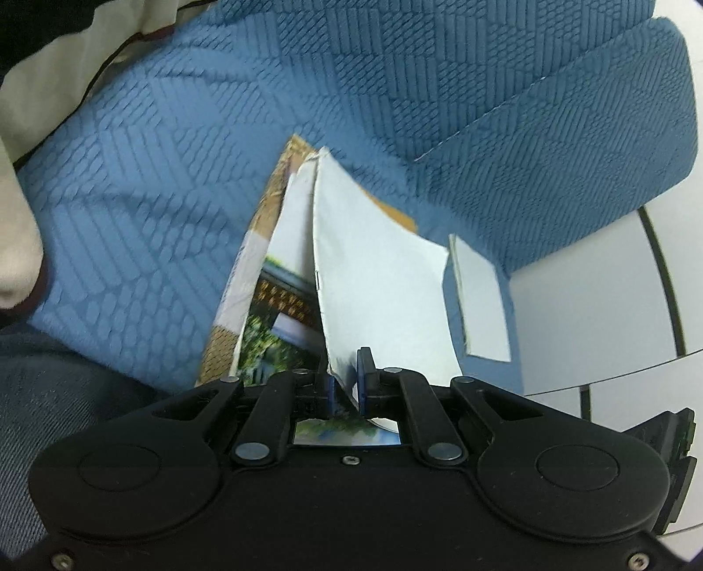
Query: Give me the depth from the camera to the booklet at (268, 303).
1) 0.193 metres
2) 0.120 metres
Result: 1
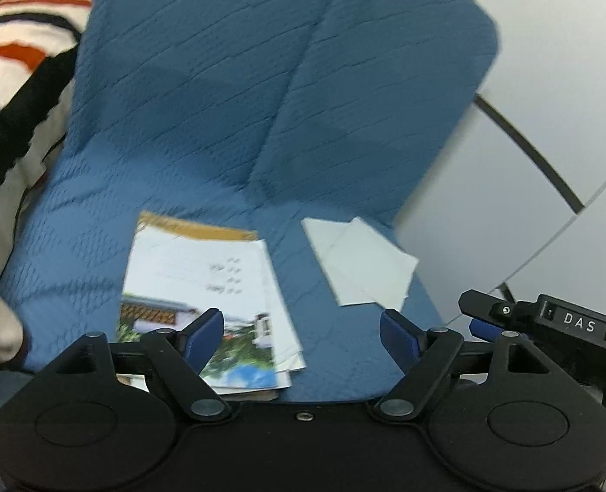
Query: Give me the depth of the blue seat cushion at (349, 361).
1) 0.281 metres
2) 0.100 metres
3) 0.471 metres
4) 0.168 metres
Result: 3
